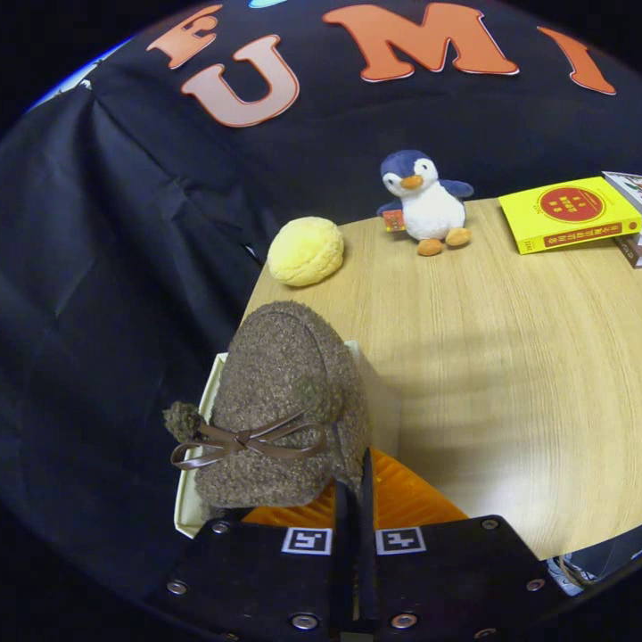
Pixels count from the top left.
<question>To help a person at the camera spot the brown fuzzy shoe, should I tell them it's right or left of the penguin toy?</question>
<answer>left</answer>
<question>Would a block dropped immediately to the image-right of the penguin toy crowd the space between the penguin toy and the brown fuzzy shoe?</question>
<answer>no</answer>
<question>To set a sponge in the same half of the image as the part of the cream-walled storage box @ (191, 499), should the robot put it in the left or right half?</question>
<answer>left</answer>
